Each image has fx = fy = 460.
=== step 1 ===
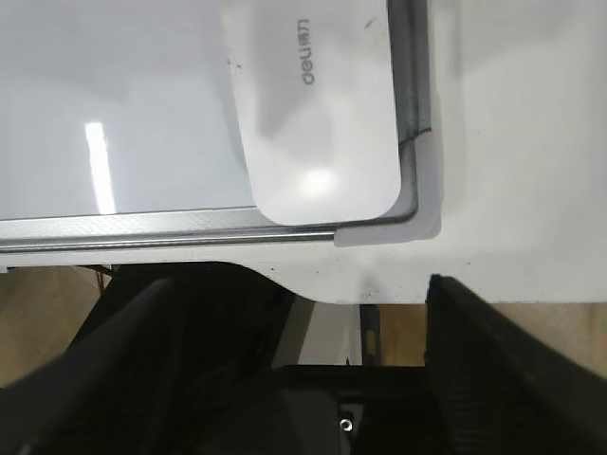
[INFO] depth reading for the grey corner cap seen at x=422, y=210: 208 mm.
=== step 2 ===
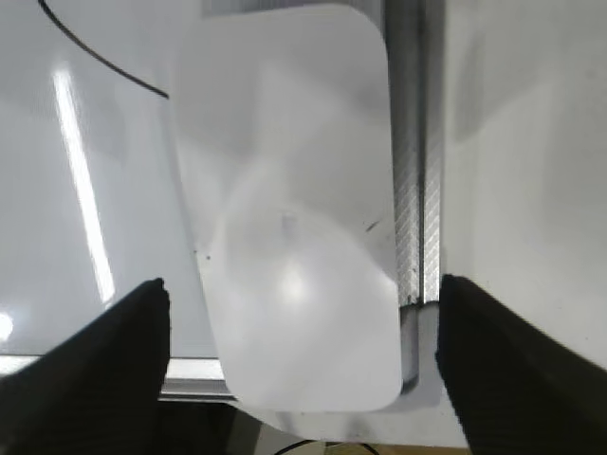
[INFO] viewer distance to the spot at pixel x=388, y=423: 212 mm.
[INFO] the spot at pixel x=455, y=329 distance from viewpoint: 106 mm.
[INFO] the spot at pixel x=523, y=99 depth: 156 mm.
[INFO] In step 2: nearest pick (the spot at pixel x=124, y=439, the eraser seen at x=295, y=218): The spot at pixel x=124, y=439.
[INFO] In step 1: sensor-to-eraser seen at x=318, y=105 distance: 179 mm.
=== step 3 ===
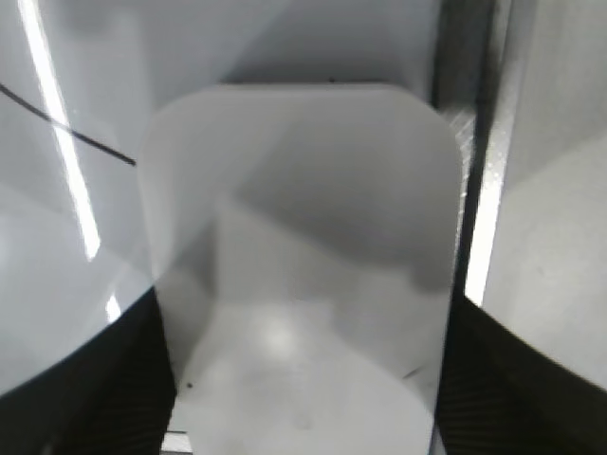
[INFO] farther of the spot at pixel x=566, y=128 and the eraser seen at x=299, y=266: The spot at pixel x=566, y=128.
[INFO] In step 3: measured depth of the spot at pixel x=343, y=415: 103 mm.
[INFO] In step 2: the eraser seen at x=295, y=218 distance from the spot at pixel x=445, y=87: 70 mm.
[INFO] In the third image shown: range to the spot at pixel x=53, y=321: 152 mm.
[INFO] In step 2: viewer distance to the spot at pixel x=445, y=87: 156 mm.
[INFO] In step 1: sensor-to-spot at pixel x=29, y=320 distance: 1614 mm.
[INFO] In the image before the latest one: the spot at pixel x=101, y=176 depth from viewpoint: 173 mm.
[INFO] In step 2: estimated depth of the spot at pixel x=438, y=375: 178 mm.
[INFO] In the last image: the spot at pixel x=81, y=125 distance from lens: 118 mm.
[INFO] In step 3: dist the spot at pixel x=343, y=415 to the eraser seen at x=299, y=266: 38 mm.
